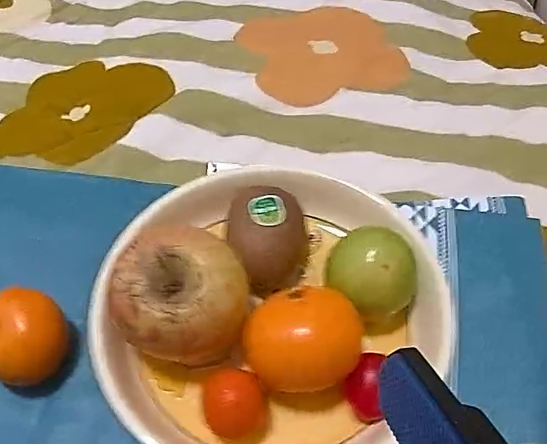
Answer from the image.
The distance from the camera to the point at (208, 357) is 24.4 cm.
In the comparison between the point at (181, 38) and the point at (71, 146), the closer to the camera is the point at (71, 146).
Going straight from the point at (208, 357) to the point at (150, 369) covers 4.1 cm.
